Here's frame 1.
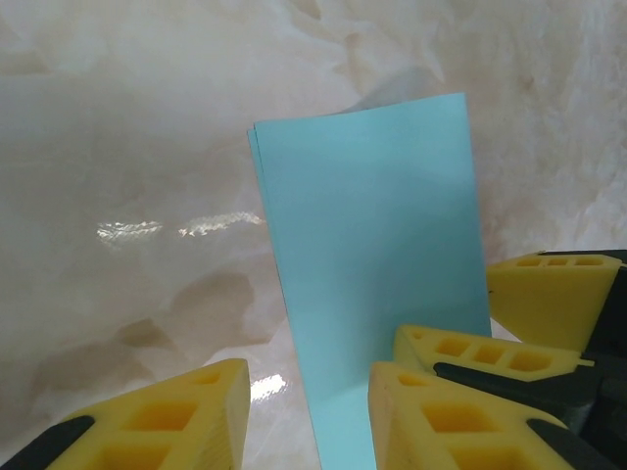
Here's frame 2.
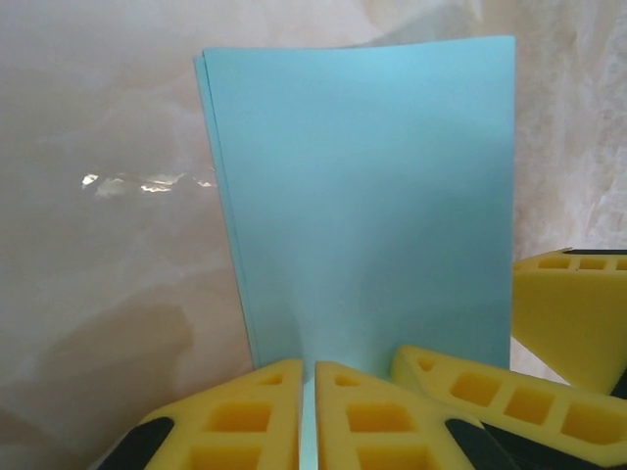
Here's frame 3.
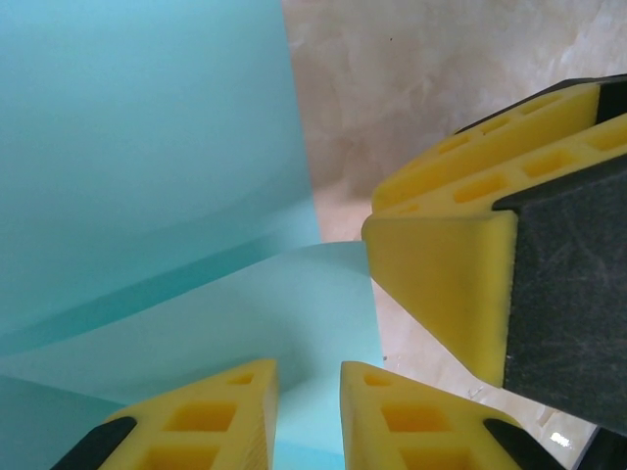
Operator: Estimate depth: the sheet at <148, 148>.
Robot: Approximately 3.6 in
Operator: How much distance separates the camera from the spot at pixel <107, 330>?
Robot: Approximately 3.6 in
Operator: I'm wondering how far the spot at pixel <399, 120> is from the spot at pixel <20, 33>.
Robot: Approximately 4.4 in
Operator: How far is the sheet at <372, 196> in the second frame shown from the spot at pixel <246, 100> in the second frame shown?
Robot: Approximately 1.6 in
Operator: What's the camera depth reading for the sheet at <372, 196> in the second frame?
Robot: Approximately 3.8 in
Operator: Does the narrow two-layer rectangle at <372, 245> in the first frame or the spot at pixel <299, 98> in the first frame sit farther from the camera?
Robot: The narrow two-layer rectangle at <372, 245> in the first frame
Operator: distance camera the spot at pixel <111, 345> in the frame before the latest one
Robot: Approximately 2.6 in
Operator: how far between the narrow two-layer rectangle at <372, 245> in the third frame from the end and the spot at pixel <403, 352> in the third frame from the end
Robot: Approximately 1.6 in
